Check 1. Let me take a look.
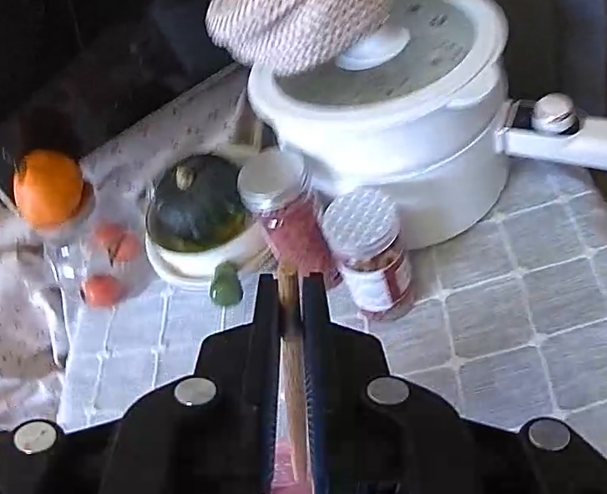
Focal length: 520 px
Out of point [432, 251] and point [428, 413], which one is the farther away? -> I'd go with point [432, 251].
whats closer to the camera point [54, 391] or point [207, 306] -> Should be point [207, 306].
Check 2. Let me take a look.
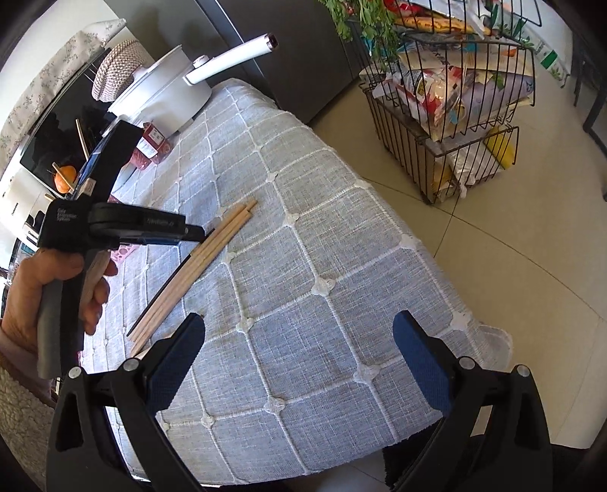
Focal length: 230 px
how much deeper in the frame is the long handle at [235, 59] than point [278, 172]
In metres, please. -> Estimated 0.07 m.
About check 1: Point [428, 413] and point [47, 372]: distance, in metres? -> Straight line: 0.80 m.
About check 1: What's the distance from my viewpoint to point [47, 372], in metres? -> Maybe 0.73 m.
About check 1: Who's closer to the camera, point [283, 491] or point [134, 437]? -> Closer: point [134, 437]
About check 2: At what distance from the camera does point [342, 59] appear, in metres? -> It's roughly 0.66 m from the lens.
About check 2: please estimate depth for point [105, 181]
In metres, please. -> Somewhere near 0.13 m.
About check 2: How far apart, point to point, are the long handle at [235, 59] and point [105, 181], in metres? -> Straight line: 0.37 m.
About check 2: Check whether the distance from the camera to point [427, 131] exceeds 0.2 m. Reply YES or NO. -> YES
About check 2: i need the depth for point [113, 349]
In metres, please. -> 0.25 m, roughly.
